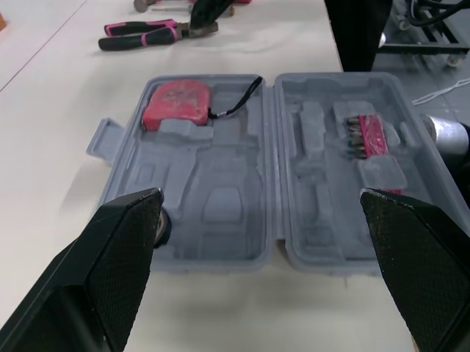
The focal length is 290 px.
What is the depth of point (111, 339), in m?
0.064
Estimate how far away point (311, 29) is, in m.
0.390
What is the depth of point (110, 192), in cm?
21.6
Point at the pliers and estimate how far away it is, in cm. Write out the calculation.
Pixel: (165, 32)
Endpoints: (100, 39), (217, 23)
Apparent span = sqrt((217 - 100)^2 + (39 - 23)^2) = 118 px
Actual span: about 15.4 cm
Distance from the camera = focal length * actual span / apparent span = 290 * 15.4 / 118 = 37.8 cm
